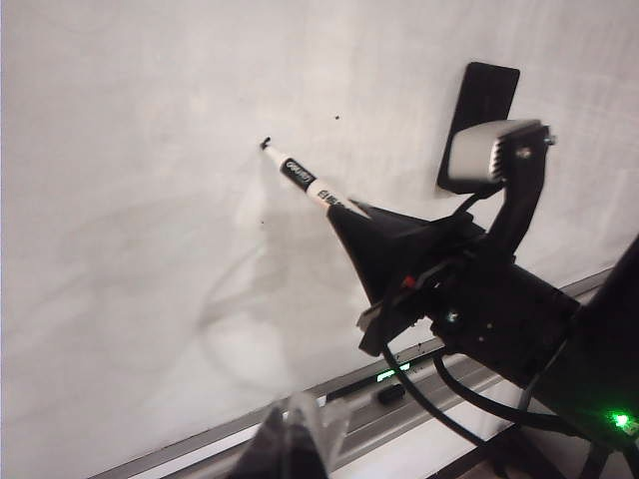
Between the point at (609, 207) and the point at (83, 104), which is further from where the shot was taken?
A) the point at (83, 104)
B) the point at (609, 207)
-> B
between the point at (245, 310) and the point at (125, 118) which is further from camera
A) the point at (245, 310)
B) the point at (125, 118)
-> A
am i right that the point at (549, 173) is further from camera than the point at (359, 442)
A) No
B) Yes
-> B
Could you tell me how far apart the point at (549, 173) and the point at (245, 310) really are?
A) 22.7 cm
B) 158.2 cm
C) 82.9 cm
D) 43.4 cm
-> D
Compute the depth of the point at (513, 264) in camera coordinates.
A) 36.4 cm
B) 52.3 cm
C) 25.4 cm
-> C
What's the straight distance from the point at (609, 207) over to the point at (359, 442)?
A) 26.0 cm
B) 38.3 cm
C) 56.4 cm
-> C
